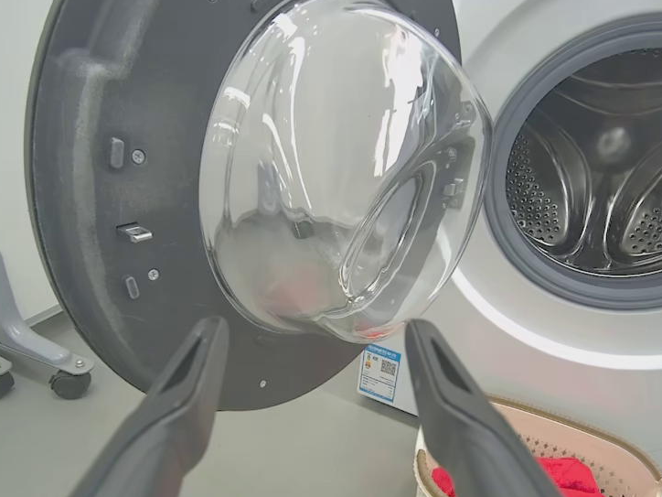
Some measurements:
Order the washing machine door at (x=122, y=210) and the spot at (x=518, y=378) by distance to the camera: which is closest?
the washing machine door at (x=122, y=210)
Order the spot at (x=526, y=407) and the bare steel drum at (x=634, y=166) by distance to the camera: which is closest?
the spot at (x=526, y=407)
Order the spot at (x=379, y=125) and the spot at (x=132, y=243) by distance to the camera: which is closest?
the spot at (x=132, y=243)
Order the spot at (x=133, y=256) and the spot at (x=358, y=333) by distance to the camera: which is closest?
the spot at (x=133, y=256)
How far would I have to move to get from the washing machine door at (x=122, y=210) to the bare steel drum at (x=634, y=166) in a straight line in millimetres? A rough figure will do.
895 millimeters
In the actual world, the spot at (x=133, y=256) is how far from the spot at (x=132, y=243) in millimetres? A rough figure will do.
8 millimeters
